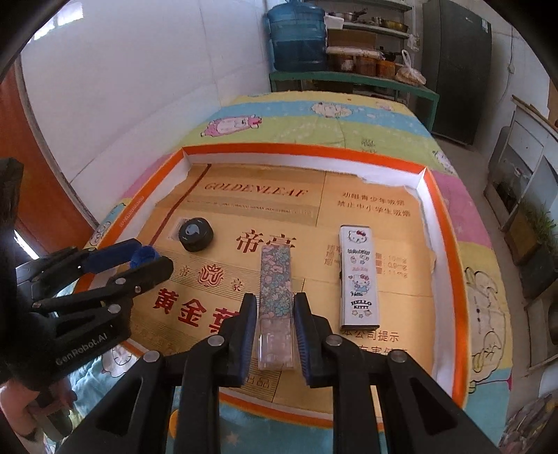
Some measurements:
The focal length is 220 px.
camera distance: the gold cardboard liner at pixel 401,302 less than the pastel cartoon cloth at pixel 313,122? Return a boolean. true
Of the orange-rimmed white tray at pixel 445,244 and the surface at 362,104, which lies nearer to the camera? Of the surface at 362,104 and the orange-rimmed white tray at pixel 445,244, the one nearer the lens is the orange-rimmed white tray at pixel 445,244.
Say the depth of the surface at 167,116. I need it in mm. The surface at 167,116 sits 322 millimetres from the camera.
